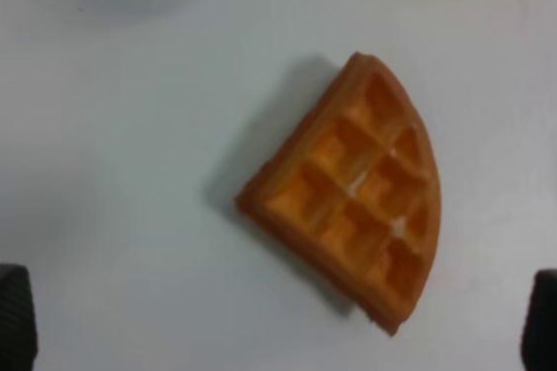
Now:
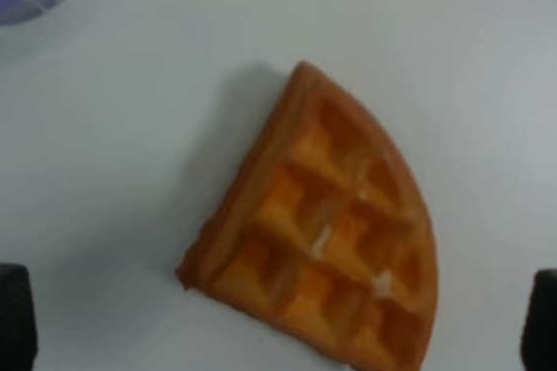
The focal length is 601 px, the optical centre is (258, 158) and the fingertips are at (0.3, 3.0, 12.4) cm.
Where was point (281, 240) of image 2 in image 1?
[327, 177]
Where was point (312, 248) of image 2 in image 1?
[349, 188]
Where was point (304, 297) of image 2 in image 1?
[332, 234]
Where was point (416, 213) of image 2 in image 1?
[430, 174]
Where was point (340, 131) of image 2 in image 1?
[380, 106]
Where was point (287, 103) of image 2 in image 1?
[344, 79]
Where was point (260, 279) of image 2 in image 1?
[302, 211]
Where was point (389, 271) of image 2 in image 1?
[404, 217]
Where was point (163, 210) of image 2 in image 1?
[226, 157]
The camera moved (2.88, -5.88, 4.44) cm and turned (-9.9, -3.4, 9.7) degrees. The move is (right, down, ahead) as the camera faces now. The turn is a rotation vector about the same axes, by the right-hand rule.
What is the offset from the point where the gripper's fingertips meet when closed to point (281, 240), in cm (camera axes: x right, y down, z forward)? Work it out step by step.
Match in image 1: (327, 177)
Lens distortion: small
Corrected for the turn = (327, 177) rotated by (9.9, 3.4, -9.7) degrees = (358, 57)
Disparity in y = 57 - 240 = -183 px
Pixels from centre = 57 - 158 = -101 px
Depth = (focal length * move down - pixels from centre * move ahead) / disparity = (601 * (-5.88) - (-101) * 4.44) / (-183) = (-3533.88 - (-448.44)) / (-183) = -3085.44 / (-183) = 16.9 cm
Right of the camera = (x - centre x) * depth / focal length = (281 - 258) * 16.9 / 601 = 0.6 cm
Down from the camera = (y - centre y) * depth / focal length = (240 - 158) * 16.9 / 601 = 2.3 cm
From the fingertips = (right, down, depth) - fingertips = (0.6, 2.3, 16.9) - (0.3, 3.0, 12.4) = (0.3, -0.7, 4.5) cm
Between the fingers? no
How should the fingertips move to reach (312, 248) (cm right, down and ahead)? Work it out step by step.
Match in image 1: (349, 188)
Lens distortion: small
Corrected for the turn = (349, 188) rotated by (9.9, 3.4, -9.7) degrees = (382, 65)
Disparity in y = 65 - 248 = -183 px
Pixels from centre = 65 - 158 = -93 px
Depth = (focal length * move down - pixels from centre * move ahead) / disparity = (601 * (-5.88) - (-93) * 4.44) / (-183) = (-3533.88 - (-412.92)) / (-183) = -3120.96 / (-183) = 17.1 cm
Right of the camera = (x - centre x) * depth / focal length = (312 - 258) * 17.1 / 601 = 1.5 cm
Down from the camera = (y - centre y) * depth / focal length = (248 - 158) * 17.1 / 601 = 2.6 cm
From the fingertips = (right, down, depth) - fingertips = (1.5, 2.6, 17.1) - (0.3, 3.0, 12.4) = (1.2, -0.4, 4.7) cm
Between the fingers? no
